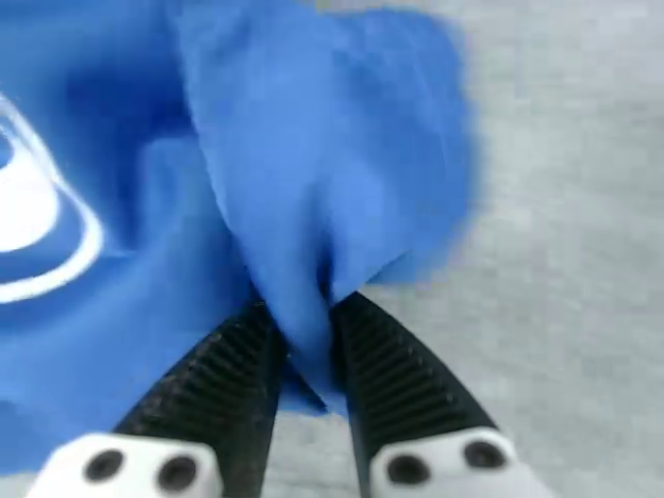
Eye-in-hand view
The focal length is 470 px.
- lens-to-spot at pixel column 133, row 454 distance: 7 cm
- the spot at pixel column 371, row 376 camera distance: 10 cm
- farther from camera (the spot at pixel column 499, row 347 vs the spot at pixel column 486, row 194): the spot at pixel column 499, row 347
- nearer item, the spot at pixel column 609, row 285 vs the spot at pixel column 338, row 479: the spot at pixel column 609, row 285
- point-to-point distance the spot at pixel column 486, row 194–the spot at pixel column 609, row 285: 6 cm
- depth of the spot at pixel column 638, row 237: 15 cm
